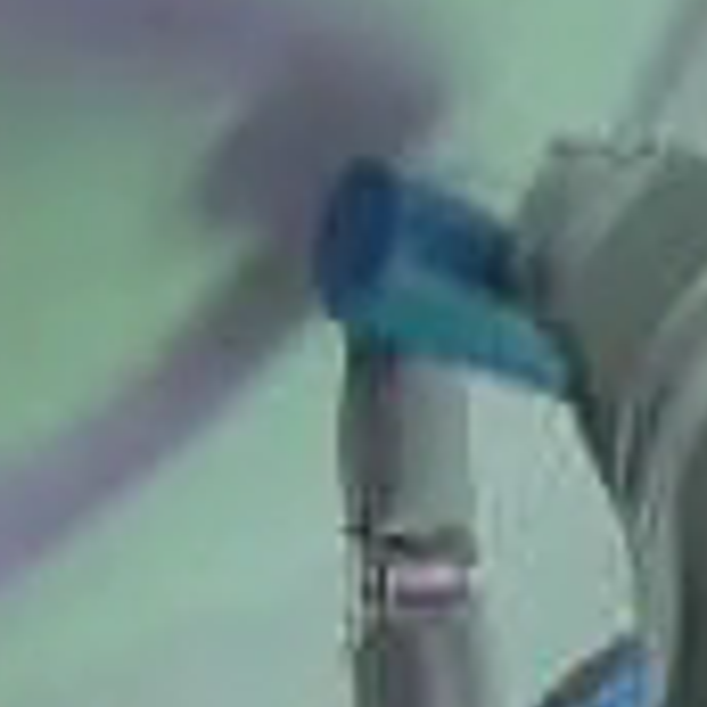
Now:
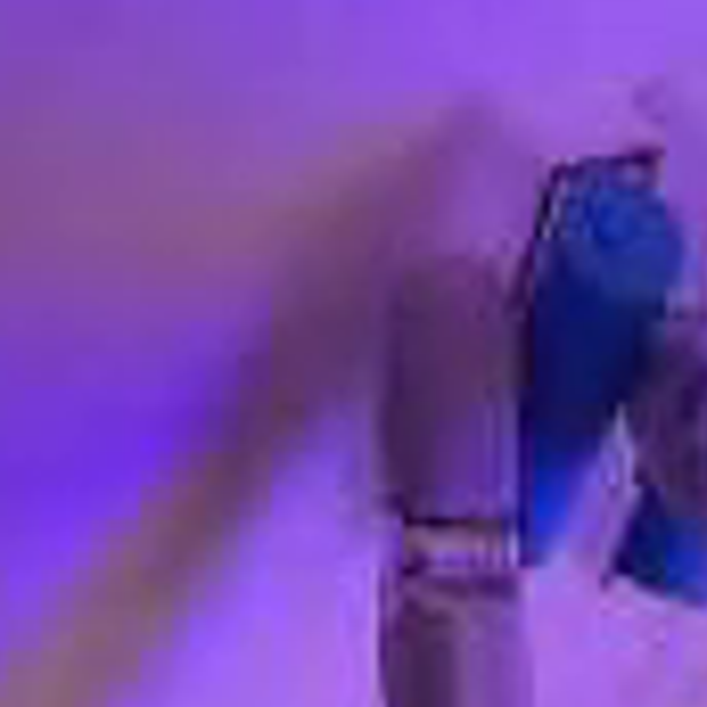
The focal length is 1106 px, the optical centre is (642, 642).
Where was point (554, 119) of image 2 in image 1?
out of view
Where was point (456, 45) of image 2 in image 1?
out of view
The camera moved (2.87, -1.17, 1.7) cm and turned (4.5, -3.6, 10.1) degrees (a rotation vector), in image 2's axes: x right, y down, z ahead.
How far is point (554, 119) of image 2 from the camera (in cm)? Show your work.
In image 1: out of view, so can't triangulate
Depth ~ 13.4 cm
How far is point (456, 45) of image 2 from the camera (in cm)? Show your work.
In image 1: out of view, so can't triangulate
Depth ~ 11.5 cm
